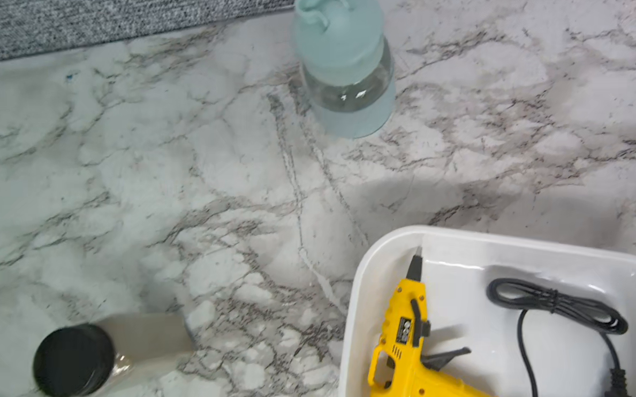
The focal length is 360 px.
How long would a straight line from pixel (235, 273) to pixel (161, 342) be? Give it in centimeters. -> ~7.8 cm
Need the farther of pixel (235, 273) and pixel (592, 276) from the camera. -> Pixel (235, 273).
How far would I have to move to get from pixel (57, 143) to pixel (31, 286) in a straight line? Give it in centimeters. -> Around 13.1 cm.
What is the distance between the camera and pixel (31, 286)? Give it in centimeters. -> It's 38.5 cm away.
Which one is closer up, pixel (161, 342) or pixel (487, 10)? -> Pixel (161, 342), I think.
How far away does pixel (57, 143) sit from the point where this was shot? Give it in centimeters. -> About 41.7 cm.
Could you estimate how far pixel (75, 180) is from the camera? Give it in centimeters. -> Estimated at 40.3 cm.
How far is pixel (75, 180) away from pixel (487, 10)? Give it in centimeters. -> That's roughly 43.8 cm.
